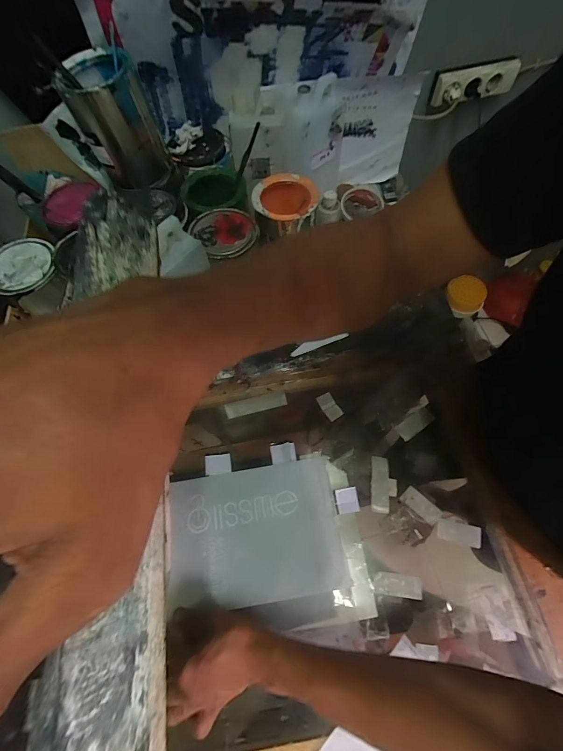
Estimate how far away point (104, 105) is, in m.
0.46
